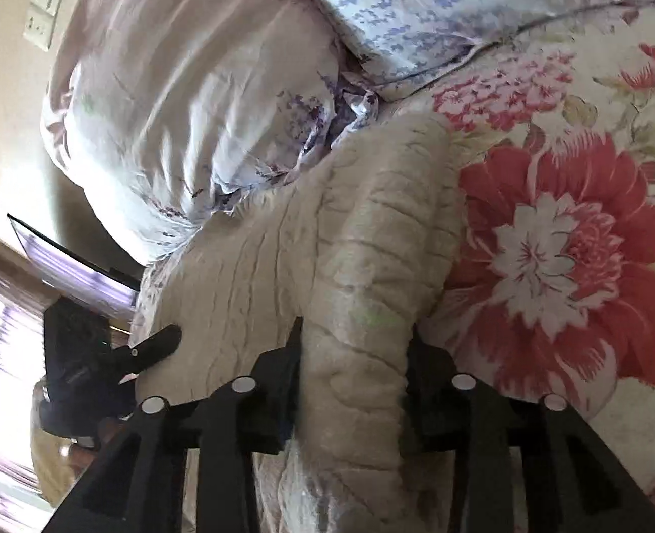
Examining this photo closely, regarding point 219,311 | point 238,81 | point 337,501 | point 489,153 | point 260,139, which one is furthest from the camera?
point 260,139

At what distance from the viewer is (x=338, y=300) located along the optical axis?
0.102m

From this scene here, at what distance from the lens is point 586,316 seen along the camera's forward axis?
79 mm

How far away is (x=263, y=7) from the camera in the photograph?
0.171m

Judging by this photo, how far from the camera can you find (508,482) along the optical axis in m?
0.047

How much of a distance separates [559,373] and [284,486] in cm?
10.4

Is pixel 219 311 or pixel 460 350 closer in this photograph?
pixel 460 350

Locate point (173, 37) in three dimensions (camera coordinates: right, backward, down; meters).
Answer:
(-0.130, -0.177, -0.178)

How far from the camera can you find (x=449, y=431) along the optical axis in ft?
0.217

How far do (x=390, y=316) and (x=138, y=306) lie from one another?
643mm

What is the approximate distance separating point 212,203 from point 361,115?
20.3 cm

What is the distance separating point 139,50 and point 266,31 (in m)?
0.115

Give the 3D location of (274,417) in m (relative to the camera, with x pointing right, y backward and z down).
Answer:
(-0.015, -0.078, 0.042)

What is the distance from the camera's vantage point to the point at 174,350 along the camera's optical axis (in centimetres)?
18.5

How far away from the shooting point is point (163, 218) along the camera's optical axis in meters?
0.341

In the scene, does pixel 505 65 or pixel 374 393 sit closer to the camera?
pixel 374 393

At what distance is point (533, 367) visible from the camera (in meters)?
0.087
